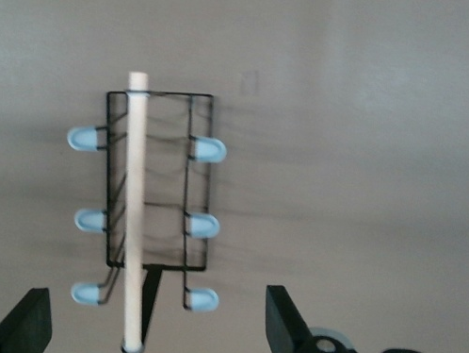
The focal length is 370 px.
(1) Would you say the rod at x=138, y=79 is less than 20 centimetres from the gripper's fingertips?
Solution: yes
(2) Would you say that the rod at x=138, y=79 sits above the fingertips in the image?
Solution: yes
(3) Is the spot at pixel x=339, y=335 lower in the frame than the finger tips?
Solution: yes
